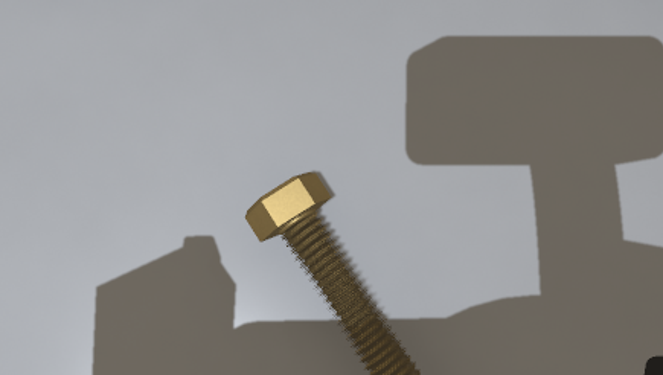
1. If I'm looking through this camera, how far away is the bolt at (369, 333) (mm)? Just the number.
282
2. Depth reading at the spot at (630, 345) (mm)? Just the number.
305
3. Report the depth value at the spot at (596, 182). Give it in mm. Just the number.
313
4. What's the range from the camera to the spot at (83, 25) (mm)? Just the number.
314
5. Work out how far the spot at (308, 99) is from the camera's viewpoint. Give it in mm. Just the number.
313
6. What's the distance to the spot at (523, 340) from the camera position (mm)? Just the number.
303
